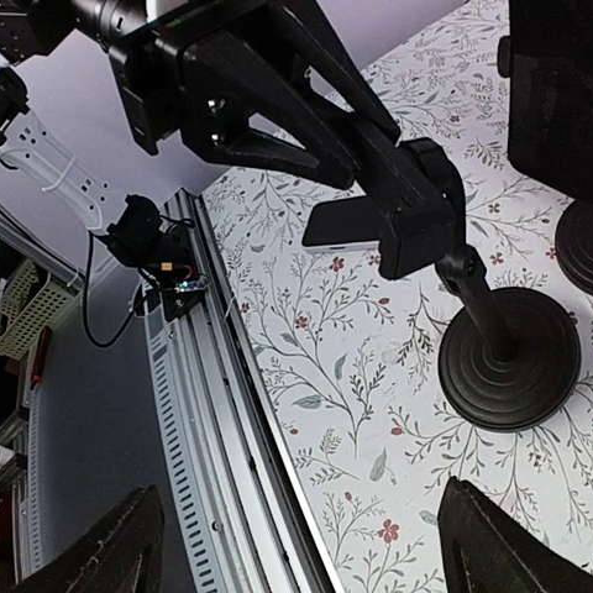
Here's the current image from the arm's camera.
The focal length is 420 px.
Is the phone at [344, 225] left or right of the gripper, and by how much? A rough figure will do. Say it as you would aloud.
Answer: fifty-eight millimetres right
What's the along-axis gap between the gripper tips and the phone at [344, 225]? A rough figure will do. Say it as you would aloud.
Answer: four hundred eight millimetres
